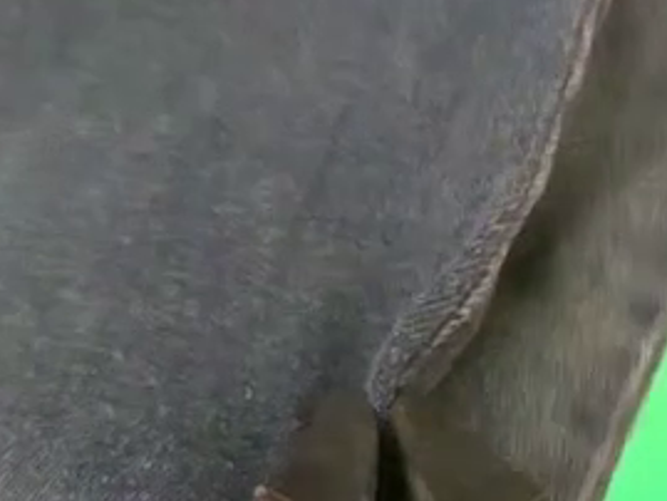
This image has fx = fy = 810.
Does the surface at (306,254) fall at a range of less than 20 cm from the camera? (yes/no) yes
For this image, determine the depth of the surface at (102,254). 14.1 cm
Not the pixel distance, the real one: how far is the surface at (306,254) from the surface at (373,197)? 1.4 cm
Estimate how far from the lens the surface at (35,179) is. 14.8 cm
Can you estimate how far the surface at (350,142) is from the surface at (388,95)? 1.0 cm
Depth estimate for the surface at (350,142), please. 13.8 cm
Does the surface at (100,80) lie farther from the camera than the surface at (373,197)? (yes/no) yes
